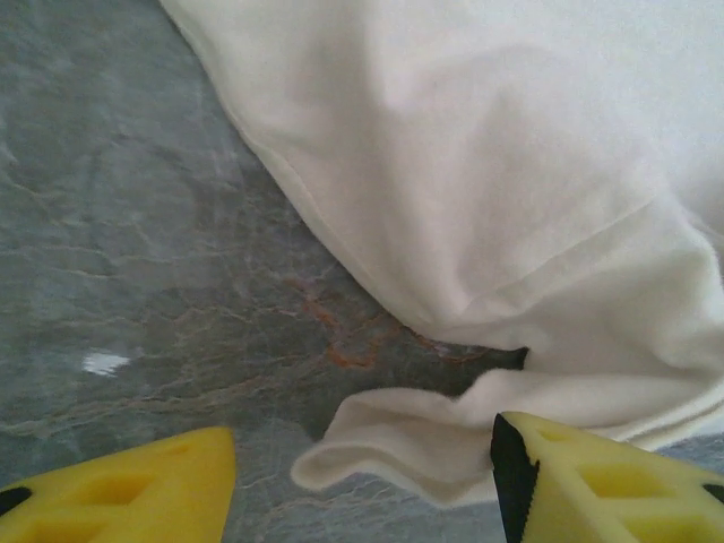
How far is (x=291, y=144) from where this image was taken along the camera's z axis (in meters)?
0.111

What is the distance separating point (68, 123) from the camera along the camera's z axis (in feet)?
0.335

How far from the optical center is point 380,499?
0.436 feet

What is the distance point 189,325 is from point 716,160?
0.544 feet

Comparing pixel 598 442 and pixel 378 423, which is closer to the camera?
pixel 598 442

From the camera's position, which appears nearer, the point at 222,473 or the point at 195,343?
the point at 222,473

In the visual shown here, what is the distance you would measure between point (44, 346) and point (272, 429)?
0.061 m

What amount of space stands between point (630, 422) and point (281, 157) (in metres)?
0.105

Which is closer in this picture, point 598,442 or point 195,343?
point 598,442

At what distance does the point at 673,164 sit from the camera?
0.447 ft

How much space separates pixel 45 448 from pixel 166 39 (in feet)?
0.346

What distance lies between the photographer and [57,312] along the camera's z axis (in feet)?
0.352

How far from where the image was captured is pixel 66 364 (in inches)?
4.31

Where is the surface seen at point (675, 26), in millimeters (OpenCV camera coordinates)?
(94, -73, 130)

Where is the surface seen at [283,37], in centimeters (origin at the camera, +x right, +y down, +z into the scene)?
(-1.8, -5.7, 10.7)

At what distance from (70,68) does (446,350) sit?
0.119 m

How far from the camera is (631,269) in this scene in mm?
91

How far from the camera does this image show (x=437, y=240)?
10.0cm

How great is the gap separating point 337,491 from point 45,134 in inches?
4.72

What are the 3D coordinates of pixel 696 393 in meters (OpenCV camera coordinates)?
(0.074, 0.026, 0.096)

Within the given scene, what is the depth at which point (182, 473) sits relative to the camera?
0.237 ft
